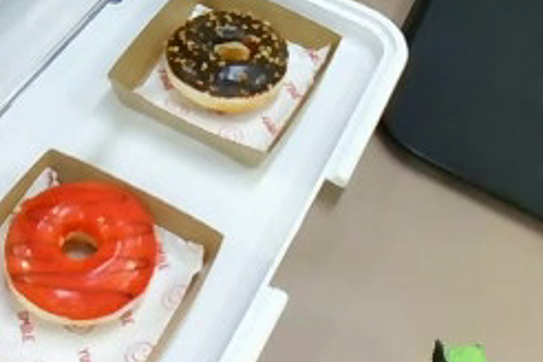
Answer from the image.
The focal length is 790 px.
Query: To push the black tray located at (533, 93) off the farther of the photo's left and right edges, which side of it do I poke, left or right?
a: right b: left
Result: a
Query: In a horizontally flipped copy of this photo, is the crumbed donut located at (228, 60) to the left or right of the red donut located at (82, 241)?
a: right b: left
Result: b
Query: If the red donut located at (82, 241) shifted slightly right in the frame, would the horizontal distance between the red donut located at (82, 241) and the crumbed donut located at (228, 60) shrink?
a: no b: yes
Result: b
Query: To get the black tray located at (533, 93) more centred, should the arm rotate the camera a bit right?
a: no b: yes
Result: b
